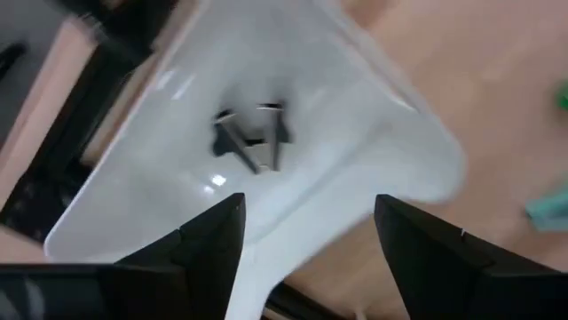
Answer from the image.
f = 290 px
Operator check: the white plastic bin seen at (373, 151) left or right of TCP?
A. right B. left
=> A.
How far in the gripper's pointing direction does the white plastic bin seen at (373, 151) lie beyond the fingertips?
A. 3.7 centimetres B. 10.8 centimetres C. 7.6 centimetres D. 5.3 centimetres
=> B.
